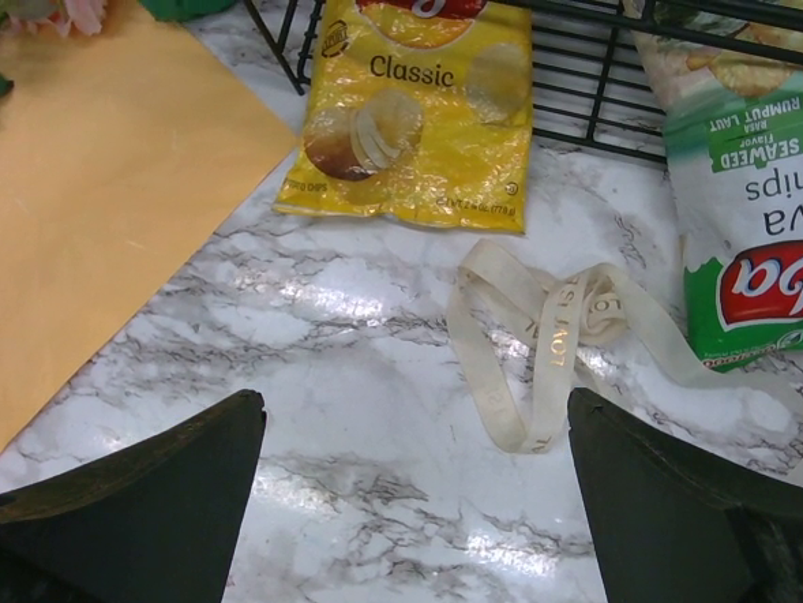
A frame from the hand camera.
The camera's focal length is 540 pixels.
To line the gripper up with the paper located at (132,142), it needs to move 221 mm to the left.
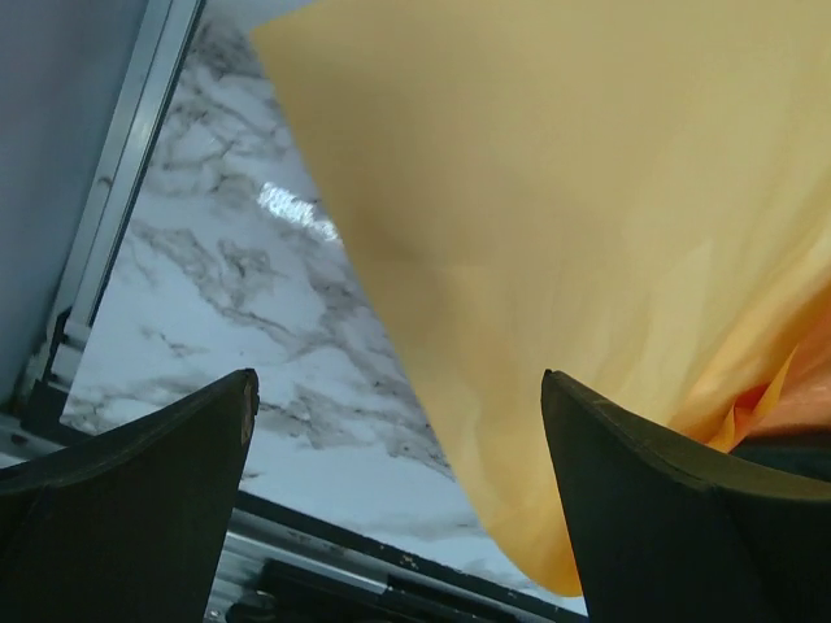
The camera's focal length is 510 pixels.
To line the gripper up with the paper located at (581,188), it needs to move 84 mm to the right.
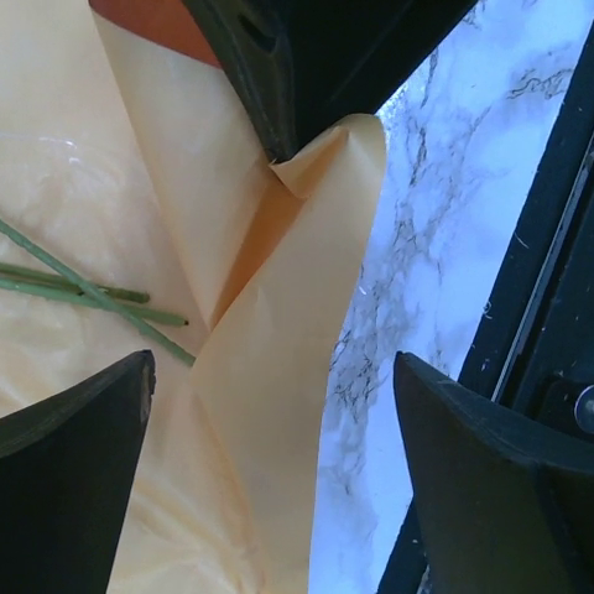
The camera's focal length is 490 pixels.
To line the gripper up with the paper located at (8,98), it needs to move 123 mm to the left.
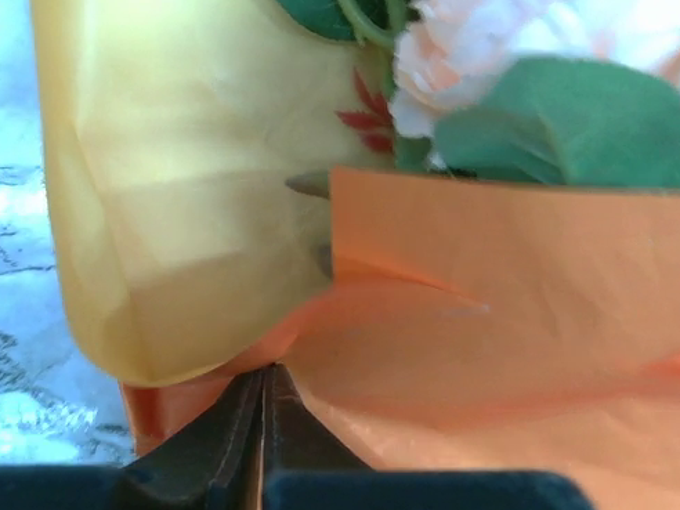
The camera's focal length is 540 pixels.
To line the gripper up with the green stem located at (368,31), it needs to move 26 mm to the right.
